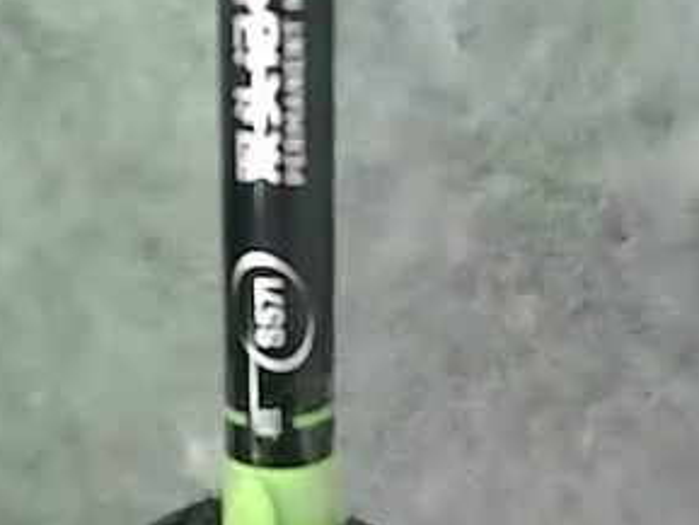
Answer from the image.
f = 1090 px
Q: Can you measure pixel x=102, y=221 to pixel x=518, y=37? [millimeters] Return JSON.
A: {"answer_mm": 78}
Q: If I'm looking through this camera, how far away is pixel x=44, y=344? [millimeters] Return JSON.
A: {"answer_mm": 198}
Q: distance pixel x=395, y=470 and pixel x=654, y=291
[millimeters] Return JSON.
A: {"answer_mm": 60}
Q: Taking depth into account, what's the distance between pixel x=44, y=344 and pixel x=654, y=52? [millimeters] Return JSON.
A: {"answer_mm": 119}
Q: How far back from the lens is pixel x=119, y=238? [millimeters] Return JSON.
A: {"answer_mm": 193}
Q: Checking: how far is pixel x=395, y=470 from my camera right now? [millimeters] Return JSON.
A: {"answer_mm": 212}
